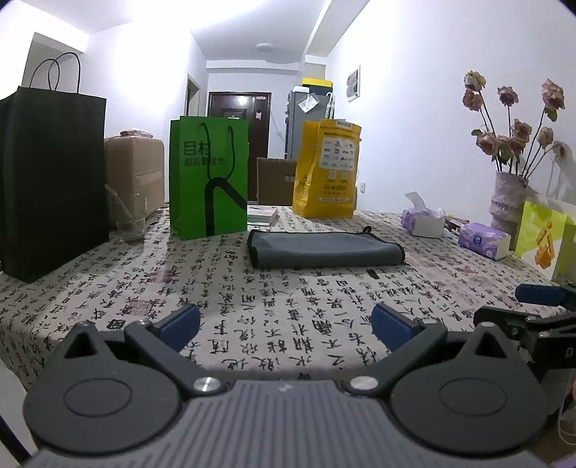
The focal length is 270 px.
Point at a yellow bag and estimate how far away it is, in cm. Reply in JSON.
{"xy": [324, 184], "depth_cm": 78.7}
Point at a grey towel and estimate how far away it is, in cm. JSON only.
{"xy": [270, 249], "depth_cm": 45.5}
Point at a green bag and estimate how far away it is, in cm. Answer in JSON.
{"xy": [208, 148], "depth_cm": 54.0}
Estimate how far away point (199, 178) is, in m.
0.55
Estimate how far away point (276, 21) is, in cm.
258.4
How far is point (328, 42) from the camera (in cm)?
284.5
